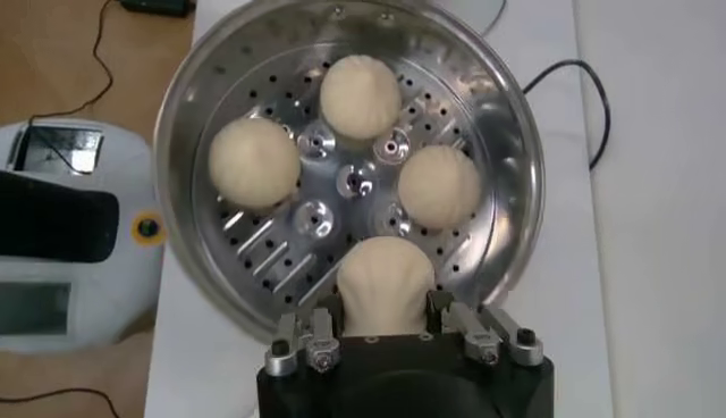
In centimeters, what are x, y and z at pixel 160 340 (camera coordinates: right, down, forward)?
(-23.8, 14.3, 42.9)

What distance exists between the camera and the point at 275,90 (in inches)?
14.13

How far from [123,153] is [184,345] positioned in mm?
744

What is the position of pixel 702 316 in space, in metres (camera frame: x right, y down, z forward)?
(0.487, 0.145, 0.536)

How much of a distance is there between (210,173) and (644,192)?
60.4cm

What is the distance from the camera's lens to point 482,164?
0.358 metres

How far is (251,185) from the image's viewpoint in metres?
0.301

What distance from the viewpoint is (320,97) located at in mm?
338

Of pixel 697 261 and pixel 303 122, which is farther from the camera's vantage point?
pixel 697 261

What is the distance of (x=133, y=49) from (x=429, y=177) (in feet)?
4.476

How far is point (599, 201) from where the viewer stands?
562mm

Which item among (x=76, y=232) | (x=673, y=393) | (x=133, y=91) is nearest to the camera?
(x=673, y=393)

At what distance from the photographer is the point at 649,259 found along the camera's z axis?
541mm

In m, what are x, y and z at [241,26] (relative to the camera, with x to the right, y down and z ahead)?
(-0.099, -0.149, 0.292)

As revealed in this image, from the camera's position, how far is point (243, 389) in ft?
1.430

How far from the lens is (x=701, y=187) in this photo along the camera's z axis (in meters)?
0.571

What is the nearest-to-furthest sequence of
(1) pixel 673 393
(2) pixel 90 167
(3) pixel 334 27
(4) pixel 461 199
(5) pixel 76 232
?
(4) pixel 461 199
(3) pixel 334 27
(1) pixel 673 393
(5) pixel 76 232
(2) pixel 90 167

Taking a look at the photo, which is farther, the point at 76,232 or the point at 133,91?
the point at 133,91

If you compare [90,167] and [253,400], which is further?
[90,167]

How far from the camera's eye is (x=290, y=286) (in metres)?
0.326

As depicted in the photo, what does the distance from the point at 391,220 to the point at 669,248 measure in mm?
470

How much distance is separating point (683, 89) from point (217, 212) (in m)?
0.729

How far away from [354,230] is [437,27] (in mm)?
193
